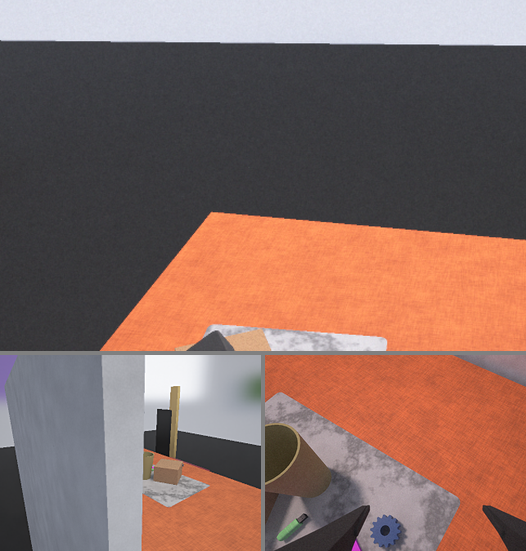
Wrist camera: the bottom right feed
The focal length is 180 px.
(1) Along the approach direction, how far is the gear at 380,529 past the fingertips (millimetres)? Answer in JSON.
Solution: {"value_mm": 82}
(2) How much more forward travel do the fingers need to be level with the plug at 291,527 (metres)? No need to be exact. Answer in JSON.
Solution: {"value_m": 0.09}
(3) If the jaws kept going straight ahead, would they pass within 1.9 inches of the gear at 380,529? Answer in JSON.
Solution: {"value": false}
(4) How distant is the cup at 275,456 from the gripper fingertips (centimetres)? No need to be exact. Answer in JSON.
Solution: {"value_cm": 25}
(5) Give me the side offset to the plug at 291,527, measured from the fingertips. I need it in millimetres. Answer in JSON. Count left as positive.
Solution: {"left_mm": 196}
